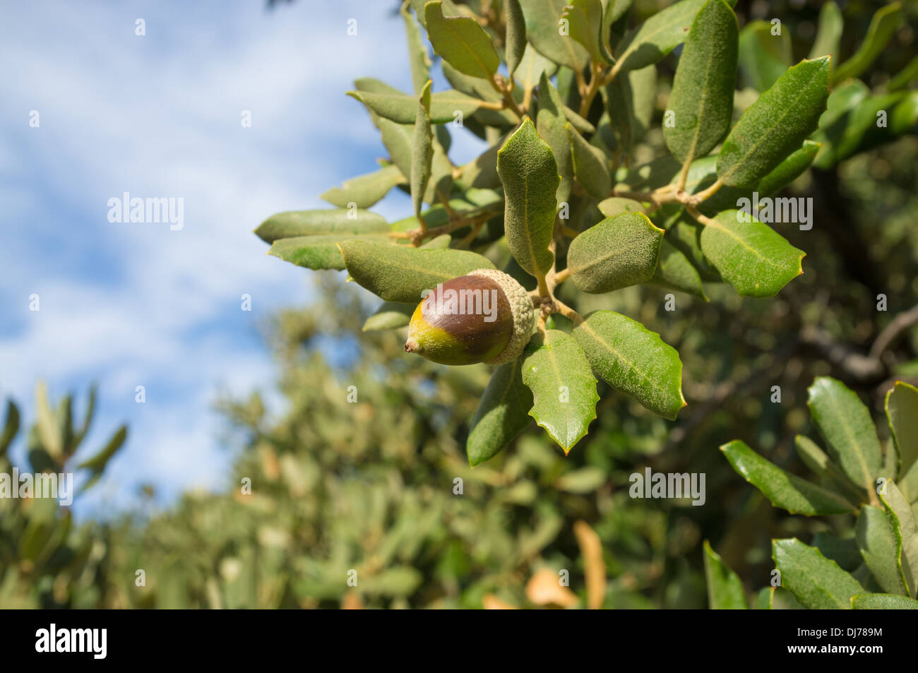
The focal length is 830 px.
Depth estimate for the brown acorn at x=473, y=320, please. Tell me briefly.

The distance between the lens and the brown acorn at x=473, y=320 is 16.7 cm.

how wide would u say the brown acorn at x=473, y=320 is
Tell me briefly.

A gripper closing on the brown acorn at x=473, y=320 needs an opening of about 1.8 cm.

What length does the brown acorn at x=473, y=320 have? Tell me briefly.

Judging from the image, the brown acorn at x=473, y=320 is about 2.6 cm long.

Tell me how long the green leaf at x=529, y=198 is, end to end. Tell me briefly.

Measured end to end, the green leaf at x=529, y=198 is approximately 3.2 cm.

